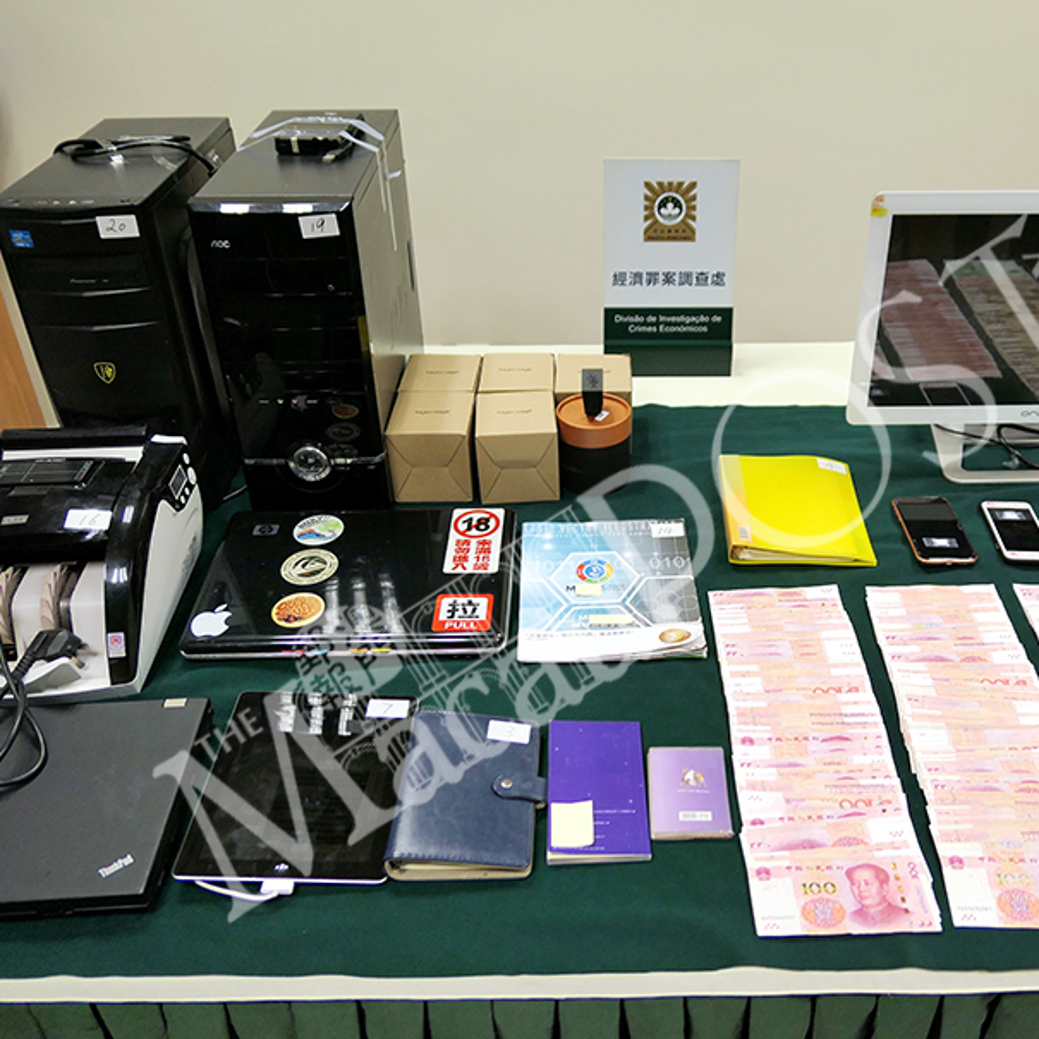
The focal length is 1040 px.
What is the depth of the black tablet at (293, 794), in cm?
99.1
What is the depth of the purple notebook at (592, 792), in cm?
98.2
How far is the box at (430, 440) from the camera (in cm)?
139.6
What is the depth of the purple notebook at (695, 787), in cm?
98.1
